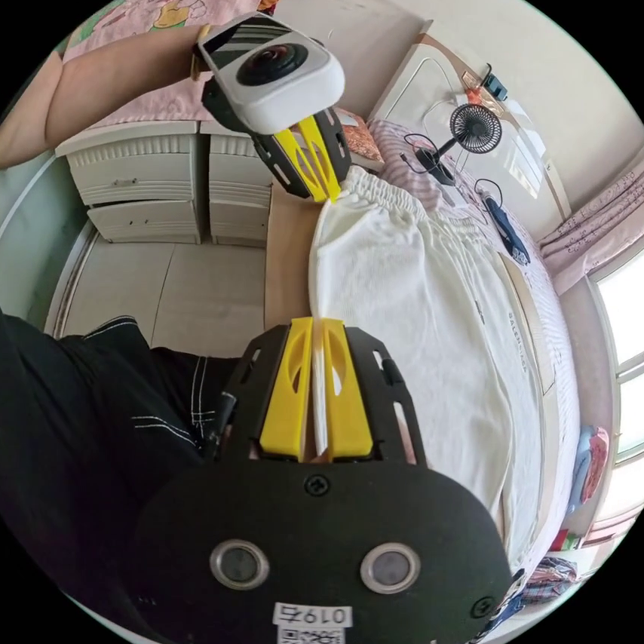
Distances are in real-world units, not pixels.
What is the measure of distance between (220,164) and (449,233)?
89.7 centimetres

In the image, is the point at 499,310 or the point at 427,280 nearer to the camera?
the point at 427,280

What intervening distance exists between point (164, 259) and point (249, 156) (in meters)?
0.813

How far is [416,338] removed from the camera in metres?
0.331

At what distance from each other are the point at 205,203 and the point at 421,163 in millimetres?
1122

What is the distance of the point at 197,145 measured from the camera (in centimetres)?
58.8

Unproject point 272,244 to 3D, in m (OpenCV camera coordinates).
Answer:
(-0.078, -0.122, 0.315)

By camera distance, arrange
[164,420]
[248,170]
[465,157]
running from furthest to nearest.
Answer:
[465,157] → [248,170] → [164,420]

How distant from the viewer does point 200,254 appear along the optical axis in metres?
1.125

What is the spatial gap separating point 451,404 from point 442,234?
388mm

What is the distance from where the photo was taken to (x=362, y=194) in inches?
15.42

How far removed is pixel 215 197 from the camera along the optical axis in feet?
2.750

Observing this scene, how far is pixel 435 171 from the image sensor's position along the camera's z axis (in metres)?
0.716

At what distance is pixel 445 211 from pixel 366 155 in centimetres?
37.6

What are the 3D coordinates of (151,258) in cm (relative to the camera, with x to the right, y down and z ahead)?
(-103.6, -38.8, 100.3)

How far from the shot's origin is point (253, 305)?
45.21 inches

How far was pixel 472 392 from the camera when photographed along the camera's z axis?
331mm

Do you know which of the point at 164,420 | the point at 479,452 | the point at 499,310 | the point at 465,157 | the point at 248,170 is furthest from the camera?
the point at 465,157

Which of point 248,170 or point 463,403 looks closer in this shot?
point 463,403

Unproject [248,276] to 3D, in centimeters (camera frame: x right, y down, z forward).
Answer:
(-43.6, -27.1, 119.1)

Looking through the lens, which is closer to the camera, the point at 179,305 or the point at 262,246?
the point at 179,305

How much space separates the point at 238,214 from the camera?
960 millimetres

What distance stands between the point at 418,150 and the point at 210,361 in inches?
46.12
